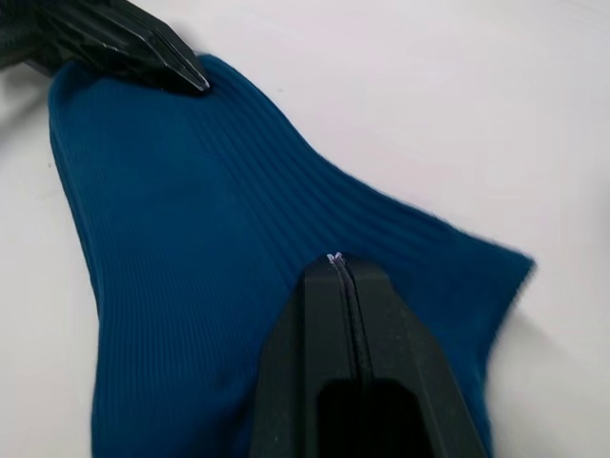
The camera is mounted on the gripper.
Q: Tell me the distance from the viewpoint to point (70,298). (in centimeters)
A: 9.8 centimeters
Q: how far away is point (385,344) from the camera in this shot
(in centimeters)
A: 6.1 centimeters
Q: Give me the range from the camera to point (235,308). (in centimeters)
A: 9.3 centimeters
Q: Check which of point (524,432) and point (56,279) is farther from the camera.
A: point (56,279)
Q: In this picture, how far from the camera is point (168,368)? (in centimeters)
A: 8.4 centimeters
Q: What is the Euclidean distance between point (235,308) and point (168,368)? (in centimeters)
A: 2.0 centimeters
